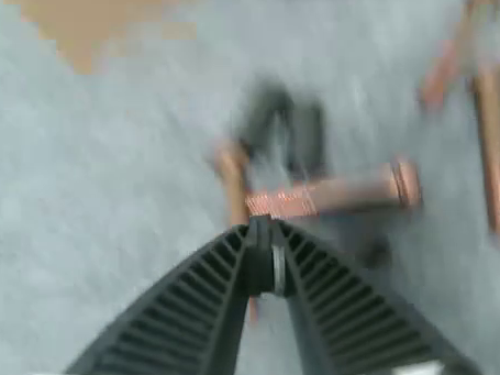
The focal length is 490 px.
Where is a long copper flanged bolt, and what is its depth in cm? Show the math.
Position in the image: (491, 81)
Endpoints: (489, 65), (496, 235)
Size in the image = sqrt((496 - 489)^2 + (235 - 65)^2) = 170 px
Physical size ≈ 7.4 cm
Depth = focal length * physical size / size in the image = 490 * 7.4 / 170 = 21.3 cm
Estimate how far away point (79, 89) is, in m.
0.283
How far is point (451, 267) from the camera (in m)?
0.199
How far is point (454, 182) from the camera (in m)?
0.215
